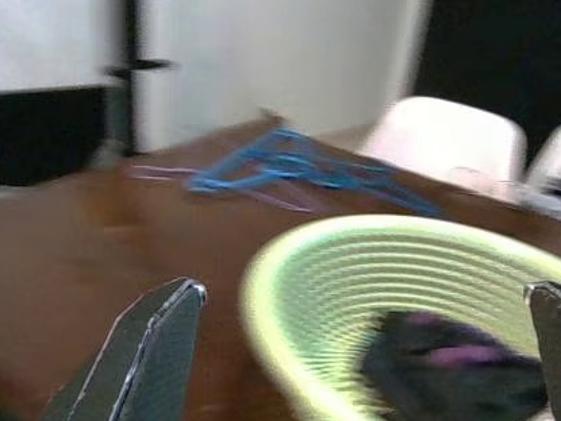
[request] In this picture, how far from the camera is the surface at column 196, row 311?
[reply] 10.7 cm
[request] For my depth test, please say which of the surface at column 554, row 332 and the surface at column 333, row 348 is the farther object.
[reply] The surface at column 333, row 348
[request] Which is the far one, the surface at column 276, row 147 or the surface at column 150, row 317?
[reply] The surface at column 276, row 147
